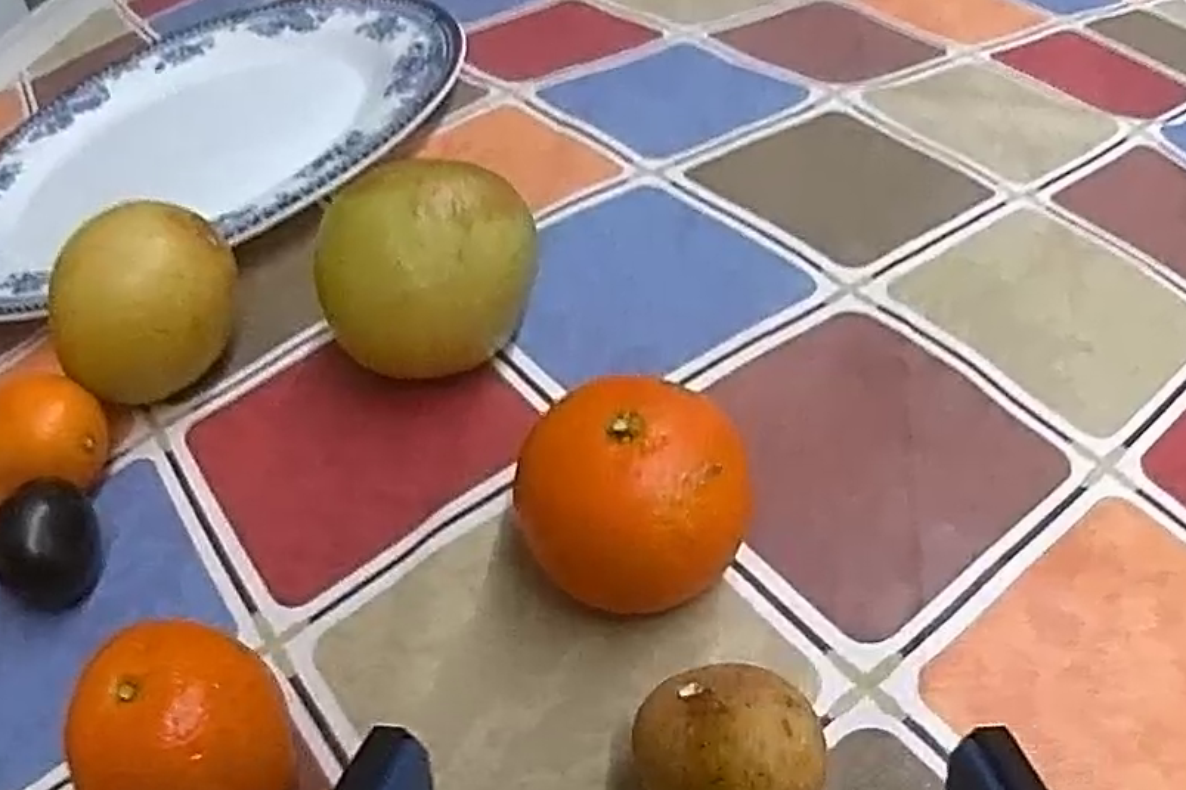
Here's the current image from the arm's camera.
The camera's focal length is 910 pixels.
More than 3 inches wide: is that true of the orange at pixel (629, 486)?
No.
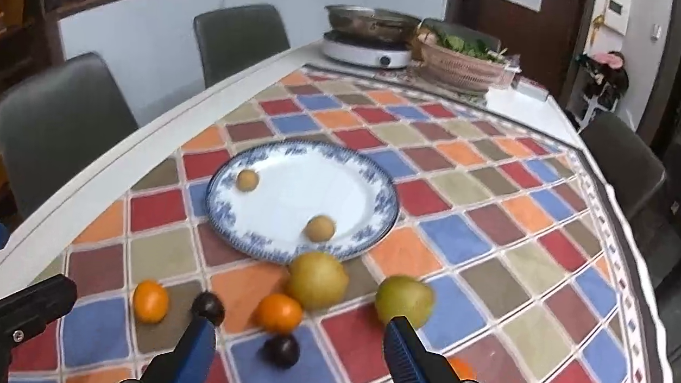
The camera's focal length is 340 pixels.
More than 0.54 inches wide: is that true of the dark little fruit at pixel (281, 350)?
Yes.
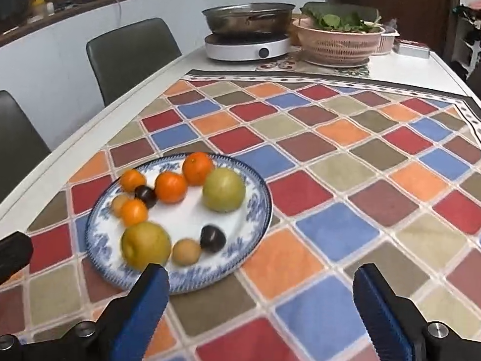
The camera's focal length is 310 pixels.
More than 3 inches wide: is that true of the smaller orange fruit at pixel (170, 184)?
No.
